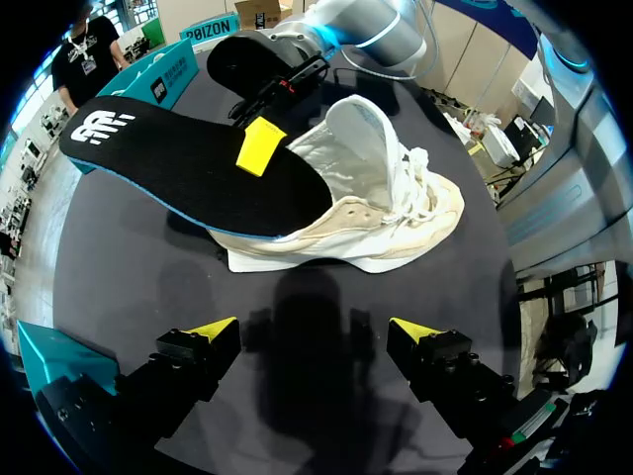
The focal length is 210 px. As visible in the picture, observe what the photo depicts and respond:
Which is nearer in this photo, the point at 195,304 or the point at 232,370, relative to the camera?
the point at 232,370

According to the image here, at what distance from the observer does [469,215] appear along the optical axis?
0.264 metres

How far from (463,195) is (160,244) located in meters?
0.461

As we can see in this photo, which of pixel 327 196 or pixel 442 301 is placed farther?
pixel 442 301

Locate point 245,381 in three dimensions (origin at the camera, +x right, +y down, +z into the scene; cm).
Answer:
(-7.3, 14.8, 17.8)

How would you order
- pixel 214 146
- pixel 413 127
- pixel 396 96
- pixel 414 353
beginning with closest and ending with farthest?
pixel 414 353 → pixel 214 146 → pixel 413 127 → pixel 396 96

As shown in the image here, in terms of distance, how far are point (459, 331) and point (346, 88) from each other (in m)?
0.489

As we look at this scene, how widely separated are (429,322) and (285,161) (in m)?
0.232

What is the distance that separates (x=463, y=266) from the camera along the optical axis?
0.234m

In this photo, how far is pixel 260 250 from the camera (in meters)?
0.162

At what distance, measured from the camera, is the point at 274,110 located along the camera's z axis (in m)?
0.154

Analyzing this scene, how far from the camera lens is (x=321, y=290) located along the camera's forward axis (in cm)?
21.8

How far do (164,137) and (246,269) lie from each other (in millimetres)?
154

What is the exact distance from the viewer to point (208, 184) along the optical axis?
114 mm

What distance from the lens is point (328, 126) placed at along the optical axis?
14.3cm

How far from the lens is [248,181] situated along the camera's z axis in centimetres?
13.6

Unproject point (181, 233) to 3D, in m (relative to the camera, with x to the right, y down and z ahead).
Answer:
(-0.173, -0.012, 0.232)

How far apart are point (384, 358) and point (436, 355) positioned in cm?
16.0

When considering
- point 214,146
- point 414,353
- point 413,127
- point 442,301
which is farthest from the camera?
point 413,127

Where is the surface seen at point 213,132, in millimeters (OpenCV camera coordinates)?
(-70, -76, 118)

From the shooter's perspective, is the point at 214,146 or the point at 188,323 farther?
the point at 188,323

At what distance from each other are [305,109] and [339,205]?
289 mm

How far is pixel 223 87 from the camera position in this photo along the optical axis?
36.0cm
